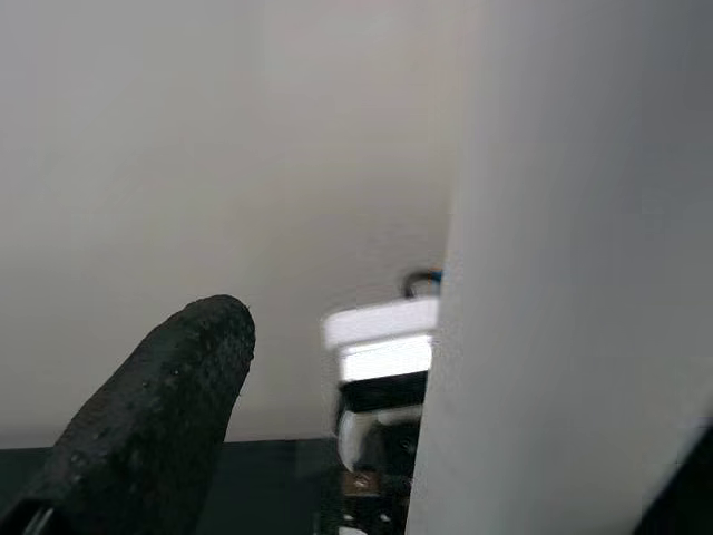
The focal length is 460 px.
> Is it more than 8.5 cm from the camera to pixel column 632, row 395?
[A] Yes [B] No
B
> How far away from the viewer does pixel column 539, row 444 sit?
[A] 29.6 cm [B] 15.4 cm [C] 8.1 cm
C
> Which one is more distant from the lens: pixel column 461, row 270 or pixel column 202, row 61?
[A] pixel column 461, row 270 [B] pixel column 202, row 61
B
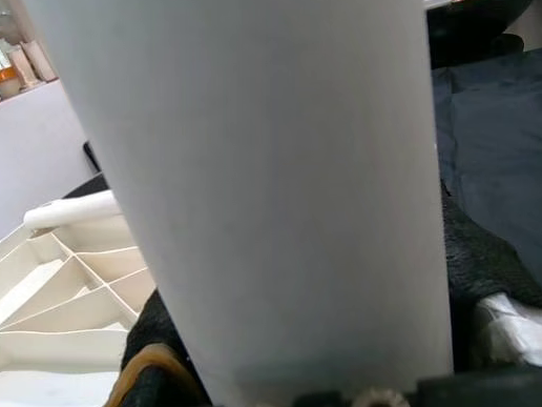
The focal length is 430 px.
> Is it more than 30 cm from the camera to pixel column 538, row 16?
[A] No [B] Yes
B
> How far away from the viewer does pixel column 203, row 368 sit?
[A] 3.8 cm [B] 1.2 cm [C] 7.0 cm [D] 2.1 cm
C
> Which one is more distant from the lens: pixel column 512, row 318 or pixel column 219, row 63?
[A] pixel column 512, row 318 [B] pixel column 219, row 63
A
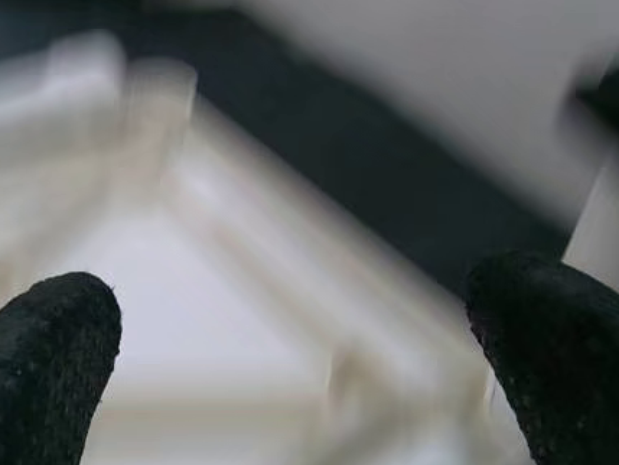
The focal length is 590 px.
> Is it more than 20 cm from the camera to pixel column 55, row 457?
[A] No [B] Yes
A
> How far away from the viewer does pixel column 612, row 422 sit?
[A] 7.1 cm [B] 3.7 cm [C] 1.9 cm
A
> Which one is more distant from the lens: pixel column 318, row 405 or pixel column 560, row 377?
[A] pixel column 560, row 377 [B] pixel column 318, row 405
B
